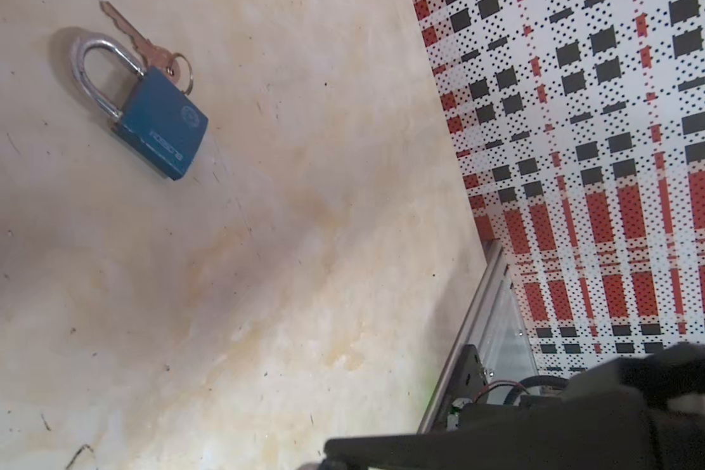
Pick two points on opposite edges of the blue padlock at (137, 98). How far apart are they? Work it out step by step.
Physical size: about 3.4 cm
Edge pixels: (112, 124), (163, 73)
Apparent size = sqrt((163 - 112)^2 + (124 - 73)^2) = 72 px
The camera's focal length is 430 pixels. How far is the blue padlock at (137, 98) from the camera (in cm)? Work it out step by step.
Depth = focal length * physical size / apparent size = 430 * 3.4 / 72 = 20.3 cm
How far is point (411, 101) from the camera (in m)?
0.444
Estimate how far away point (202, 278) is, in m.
0.223
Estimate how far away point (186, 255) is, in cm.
21.7
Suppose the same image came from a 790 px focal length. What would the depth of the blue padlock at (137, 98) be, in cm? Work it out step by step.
Depth = focal length * physical size / apparent size = 790 * 3.4 / 72 = 37.3 cm
